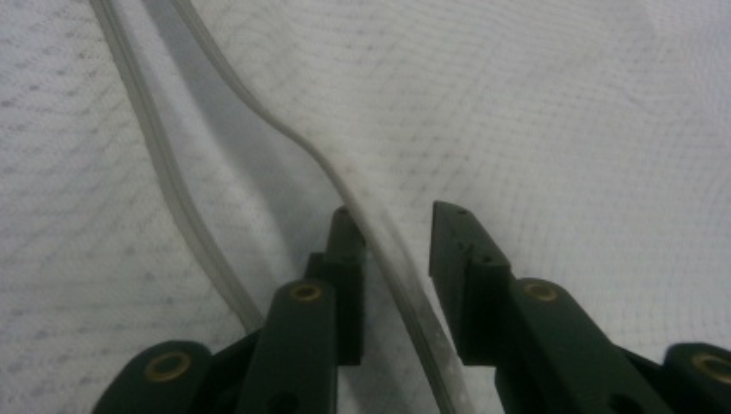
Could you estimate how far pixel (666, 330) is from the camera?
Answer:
0.159 m.
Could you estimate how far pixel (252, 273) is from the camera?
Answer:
0.088 m.
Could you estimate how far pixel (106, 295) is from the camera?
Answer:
0.075 m.
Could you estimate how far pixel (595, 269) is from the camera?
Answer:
0.154 m.
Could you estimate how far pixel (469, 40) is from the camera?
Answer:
0.158 m.
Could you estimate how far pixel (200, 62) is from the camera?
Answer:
0.095 m.
